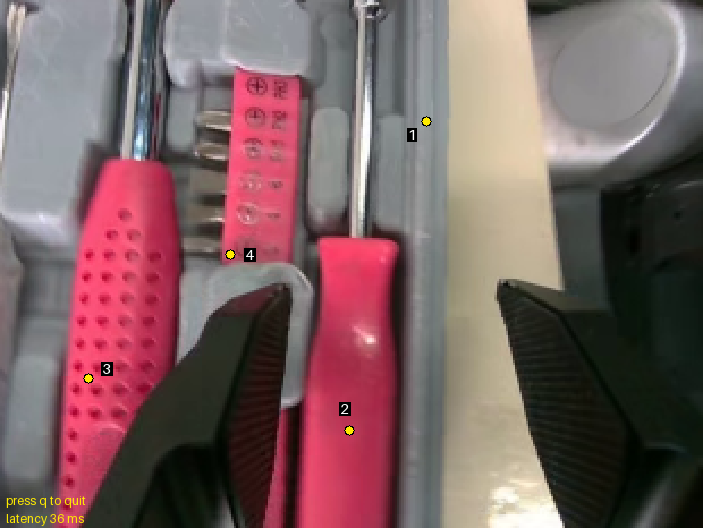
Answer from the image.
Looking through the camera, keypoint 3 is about 10 cm away.
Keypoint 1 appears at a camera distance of 12 cm.
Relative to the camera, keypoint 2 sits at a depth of 11 cm.
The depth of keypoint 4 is 11 cm.
